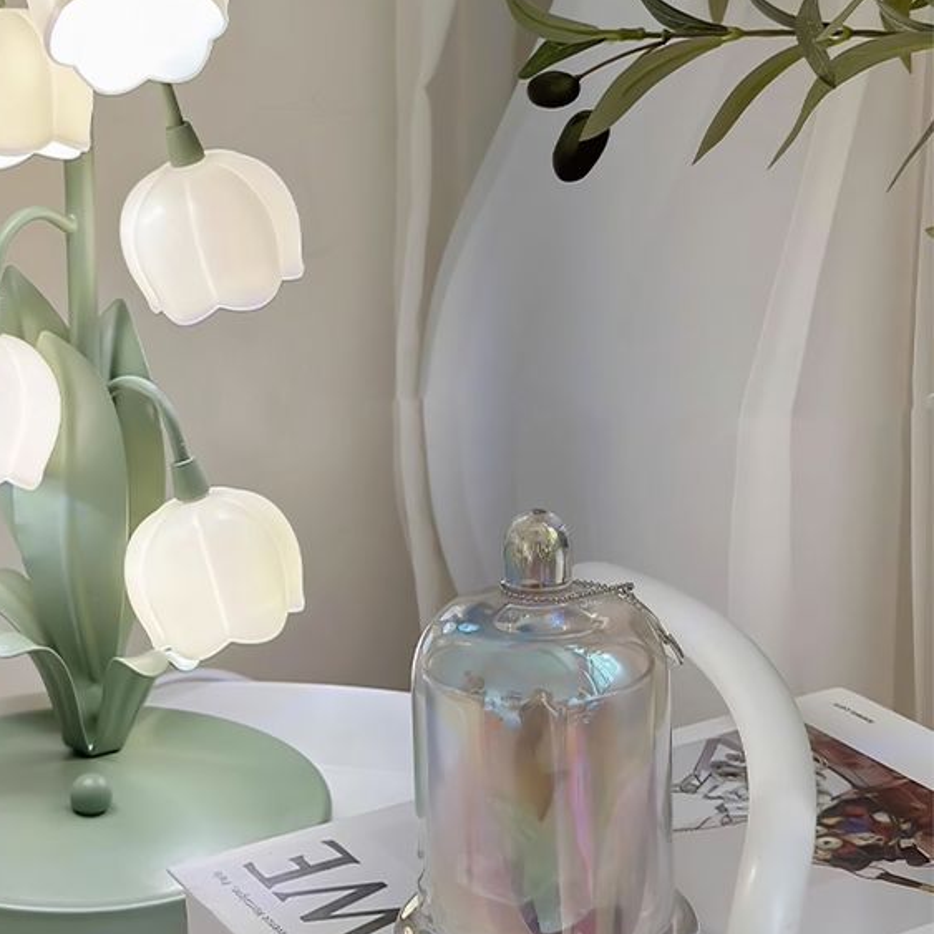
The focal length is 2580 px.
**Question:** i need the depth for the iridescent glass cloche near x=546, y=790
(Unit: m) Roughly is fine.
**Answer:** 0.76 metres

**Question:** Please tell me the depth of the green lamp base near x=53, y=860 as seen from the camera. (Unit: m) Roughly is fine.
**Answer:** 0.93 metres

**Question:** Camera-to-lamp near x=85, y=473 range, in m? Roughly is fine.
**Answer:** 0.99 metres

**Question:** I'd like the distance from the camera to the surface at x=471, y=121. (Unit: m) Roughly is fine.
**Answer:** 1.26 metres

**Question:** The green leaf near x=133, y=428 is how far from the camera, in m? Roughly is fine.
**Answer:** 1.01 metres

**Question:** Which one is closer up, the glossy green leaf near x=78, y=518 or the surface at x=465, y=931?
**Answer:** the surface at x=465, y=931

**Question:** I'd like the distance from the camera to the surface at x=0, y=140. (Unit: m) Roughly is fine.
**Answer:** 0.92 metres

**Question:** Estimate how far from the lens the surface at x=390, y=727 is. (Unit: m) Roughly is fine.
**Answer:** 1.13 metres

